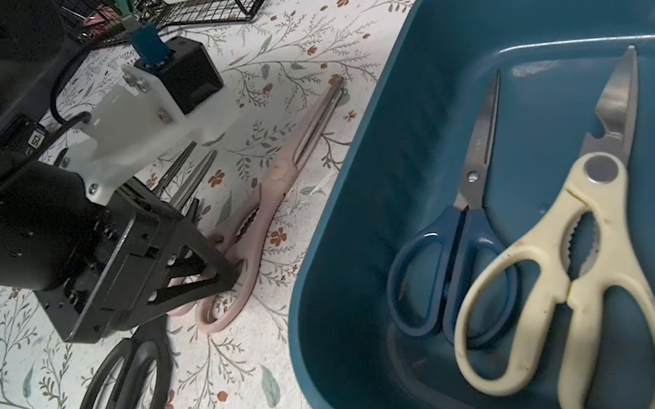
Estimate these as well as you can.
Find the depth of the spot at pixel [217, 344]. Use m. Roughly 0.291 m.
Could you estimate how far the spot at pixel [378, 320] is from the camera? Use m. Close to 0.213 m.
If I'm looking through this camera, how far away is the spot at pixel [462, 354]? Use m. About 0.172 m from the camera.
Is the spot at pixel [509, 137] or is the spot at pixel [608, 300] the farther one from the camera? It's the spot at pixel [509, 137].
